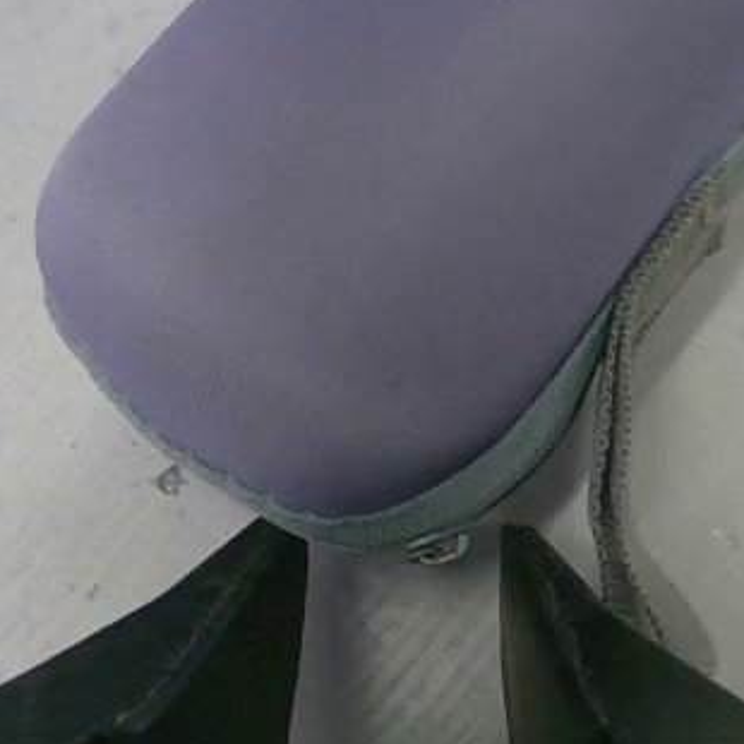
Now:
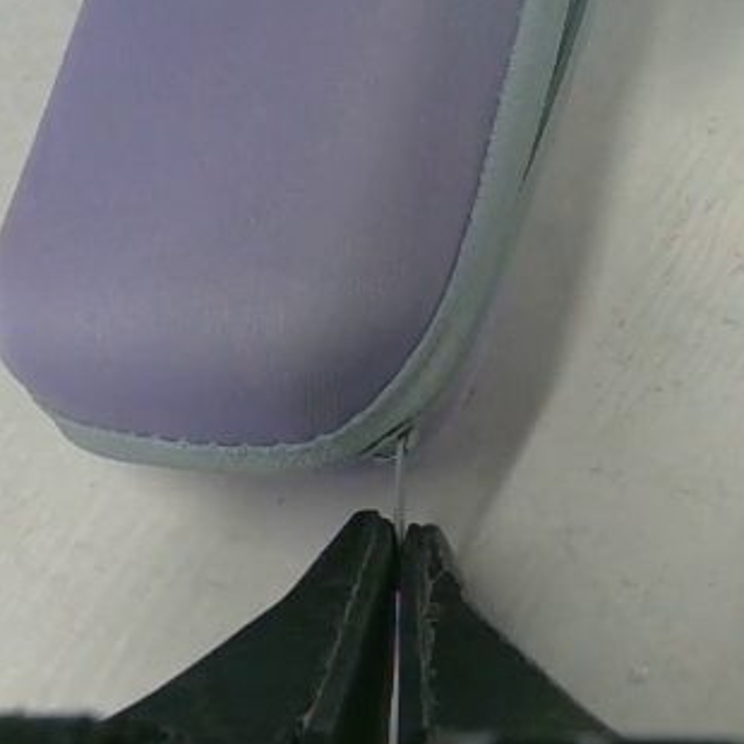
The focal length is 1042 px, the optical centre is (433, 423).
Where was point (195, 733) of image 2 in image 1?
on the gripper
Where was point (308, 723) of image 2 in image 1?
on the gripper
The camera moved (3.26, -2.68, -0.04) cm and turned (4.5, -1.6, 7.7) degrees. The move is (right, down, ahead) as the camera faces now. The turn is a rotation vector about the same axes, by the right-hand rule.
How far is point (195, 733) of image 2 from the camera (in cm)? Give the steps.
Same point in image 1: it moves with the camera, so can't triangulate
Estimated depth ~ 7.4 cm
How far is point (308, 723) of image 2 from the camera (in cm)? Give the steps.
Same point in image 1: it moves with the camera, so can't triangulate
Estimated depth ~ 7.7 cm
